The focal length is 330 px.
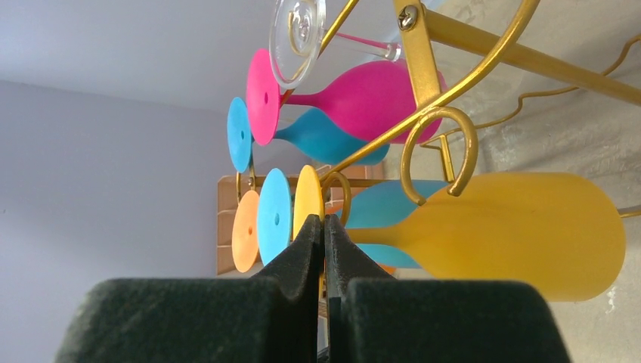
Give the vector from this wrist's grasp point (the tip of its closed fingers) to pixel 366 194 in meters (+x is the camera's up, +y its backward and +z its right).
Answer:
(0.009, -0.124, 0.035)

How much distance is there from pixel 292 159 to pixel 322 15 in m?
0.822

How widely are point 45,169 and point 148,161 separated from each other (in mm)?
203

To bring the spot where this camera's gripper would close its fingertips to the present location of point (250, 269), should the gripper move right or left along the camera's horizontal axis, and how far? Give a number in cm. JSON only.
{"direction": "left", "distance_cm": 6.6}

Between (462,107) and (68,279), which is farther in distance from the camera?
(68,279)

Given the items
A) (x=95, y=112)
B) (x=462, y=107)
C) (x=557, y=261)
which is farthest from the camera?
(x=95, y=112)

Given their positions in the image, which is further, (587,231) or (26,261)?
(26,261)

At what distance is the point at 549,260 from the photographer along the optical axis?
0.145 meters

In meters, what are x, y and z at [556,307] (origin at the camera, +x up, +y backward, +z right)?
(-0.140, -0.376, 0.267)

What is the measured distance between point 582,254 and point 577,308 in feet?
0.936

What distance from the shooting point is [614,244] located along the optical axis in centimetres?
14.7

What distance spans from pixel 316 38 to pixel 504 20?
0.393m

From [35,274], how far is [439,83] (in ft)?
2.860

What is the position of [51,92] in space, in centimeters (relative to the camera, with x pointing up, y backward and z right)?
(21.8, -75.1, -63.7)

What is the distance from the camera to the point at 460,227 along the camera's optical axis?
147mm

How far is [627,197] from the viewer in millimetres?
323

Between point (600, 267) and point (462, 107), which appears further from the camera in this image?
point (462, 107)

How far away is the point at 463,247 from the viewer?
145mm

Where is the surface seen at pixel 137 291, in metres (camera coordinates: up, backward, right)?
(-0.011, -0.033, -0.019)

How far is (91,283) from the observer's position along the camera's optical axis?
70.2 centimetres

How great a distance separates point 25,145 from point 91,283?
336 millimetres

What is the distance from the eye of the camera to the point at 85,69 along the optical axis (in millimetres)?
693

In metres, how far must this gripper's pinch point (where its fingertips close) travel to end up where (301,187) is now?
0.035

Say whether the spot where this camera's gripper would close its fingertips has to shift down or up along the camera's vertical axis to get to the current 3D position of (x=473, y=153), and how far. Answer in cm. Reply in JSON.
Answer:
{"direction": "up", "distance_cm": 2.5}

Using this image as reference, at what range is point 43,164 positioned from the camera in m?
0.715

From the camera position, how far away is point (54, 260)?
685 millimetres

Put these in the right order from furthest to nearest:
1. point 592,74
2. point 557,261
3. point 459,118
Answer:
point 592,74
point 557,261
point 459,118
